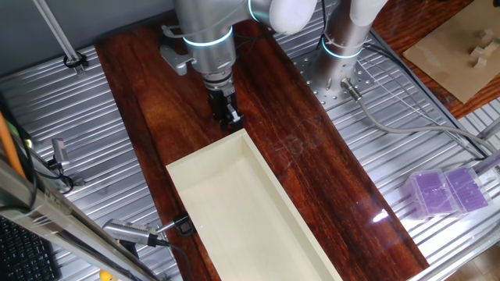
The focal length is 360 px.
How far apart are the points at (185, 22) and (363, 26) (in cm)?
53.7
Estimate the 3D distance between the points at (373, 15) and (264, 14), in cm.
44.5
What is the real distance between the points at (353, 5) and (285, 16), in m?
0.37
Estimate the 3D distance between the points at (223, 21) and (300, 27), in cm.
14.5
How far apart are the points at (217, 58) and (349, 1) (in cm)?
40.8
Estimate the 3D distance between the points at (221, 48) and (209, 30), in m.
0.05
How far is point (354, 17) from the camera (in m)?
0.94
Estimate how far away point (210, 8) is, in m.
0.64
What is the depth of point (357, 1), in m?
0.88
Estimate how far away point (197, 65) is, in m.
0.74
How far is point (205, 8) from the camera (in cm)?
63.9
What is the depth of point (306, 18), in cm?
65.0
